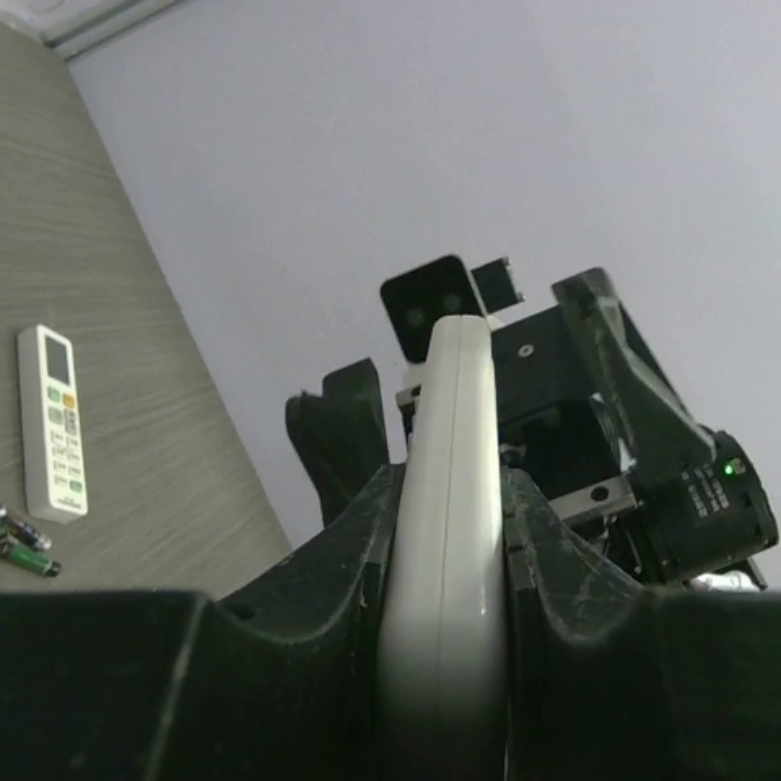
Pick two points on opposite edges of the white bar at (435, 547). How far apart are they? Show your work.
Actual size ≈ 1.5 cm
Edges: (392, 547), (500, 547)
Size in pixels = 500 - 392 = 108 px
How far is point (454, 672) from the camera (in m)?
0.084
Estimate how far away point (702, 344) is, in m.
0.814
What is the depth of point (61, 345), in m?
0.538
